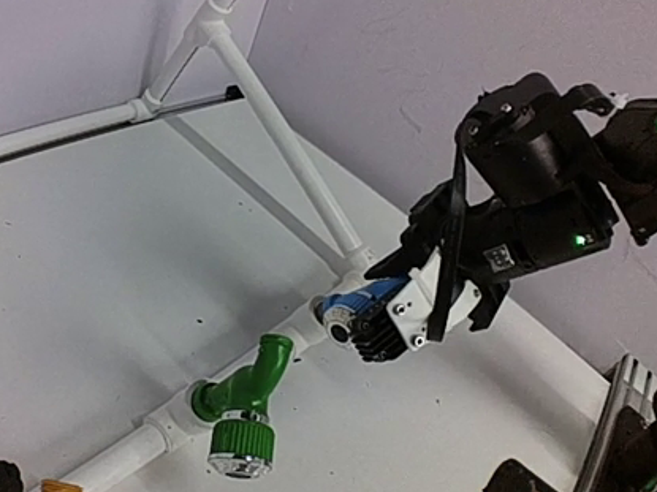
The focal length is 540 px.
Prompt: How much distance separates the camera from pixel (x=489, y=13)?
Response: 0.618 m

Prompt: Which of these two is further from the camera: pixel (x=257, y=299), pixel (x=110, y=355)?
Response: pixel (x=257, y=299)

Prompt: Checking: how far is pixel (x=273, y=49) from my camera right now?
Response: 0.835 m

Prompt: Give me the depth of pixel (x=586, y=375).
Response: 0.643 m

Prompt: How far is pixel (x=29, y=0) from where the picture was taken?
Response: 0.484 m

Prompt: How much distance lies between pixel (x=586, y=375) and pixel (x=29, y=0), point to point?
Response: 0.813 m

